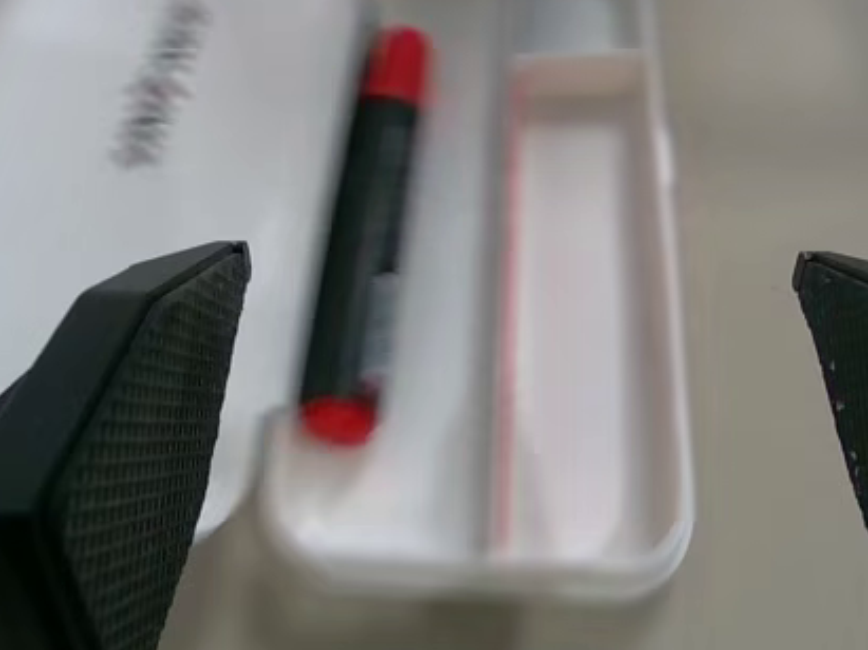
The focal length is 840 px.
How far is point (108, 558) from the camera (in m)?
0.064
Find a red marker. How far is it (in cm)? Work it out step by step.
Pixel: (355, 296)
Edge pixels: (330, 229), (399, 241)
Size in the image = sqrt((399 - 330)^2 + (241 - 229)^2) = 70 px
Physical size ≈ 1.7 cm
Depth = focal length * physical size / size in the image = 840 * 1.7 / 70 = 20.4 cm
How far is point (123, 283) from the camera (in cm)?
8.0
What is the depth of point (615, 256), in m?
0.207
